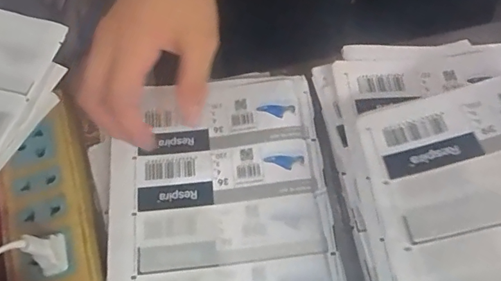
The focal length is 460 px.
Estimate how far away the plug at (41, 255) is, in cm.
28.6
